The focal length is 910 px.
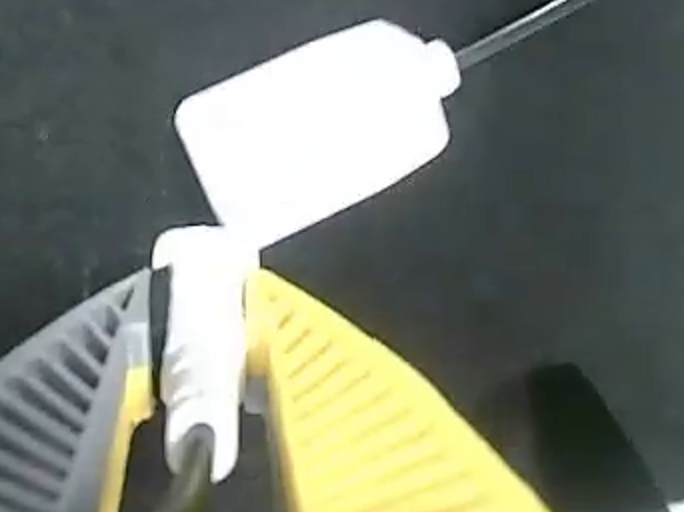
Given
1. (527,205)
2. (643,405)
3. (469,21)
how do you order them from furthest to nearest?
(643,405) → (527,205) → (469,21)

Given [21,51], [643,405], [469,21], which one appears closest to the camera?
[21,51]

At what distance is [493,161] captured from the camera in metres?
0.22

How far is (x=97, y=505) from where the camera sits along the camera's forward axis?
0.300 feet

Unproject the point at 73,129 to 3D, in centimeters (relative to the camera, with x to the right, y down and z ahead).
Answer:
(-5.6, -2.6, 18.4)

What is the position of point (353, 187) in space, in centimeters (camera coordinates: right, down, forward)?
(0.2, -1.4, 18.5)

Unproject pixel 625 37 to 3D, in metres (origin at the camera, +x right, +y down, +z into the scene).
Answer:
(0.066, -0.052, 0.221)

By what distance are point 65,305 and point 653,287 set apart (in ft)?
0.51

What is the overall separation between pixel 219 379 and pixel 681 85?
0.16 meters

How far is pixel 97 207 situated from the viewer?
194mm

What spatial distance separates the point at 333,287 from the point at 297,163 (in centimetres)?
5.4

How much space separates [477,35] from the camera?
207mm

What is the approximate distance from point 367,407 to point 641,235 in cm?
16.3

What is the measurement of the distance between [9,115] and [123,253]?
1.62 inches

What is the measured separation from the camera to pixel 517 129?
222 millimetres

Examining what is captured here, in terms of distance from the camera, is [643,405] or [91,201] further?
[643,405]

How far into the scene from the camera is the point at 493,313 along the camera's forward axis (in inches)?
9.66

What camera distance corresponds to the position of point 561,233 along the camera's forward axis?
241 mm

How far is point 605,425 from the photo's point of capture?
0.23 m

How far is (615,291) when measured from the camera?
0.26 metres

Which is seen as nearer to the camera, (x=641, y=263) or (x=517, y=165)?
(x=517, y=165)

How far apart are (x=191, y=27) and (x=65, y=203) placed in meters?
0.05

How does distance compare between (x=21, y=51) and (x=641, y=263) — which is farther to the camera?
(x=641, y=263)
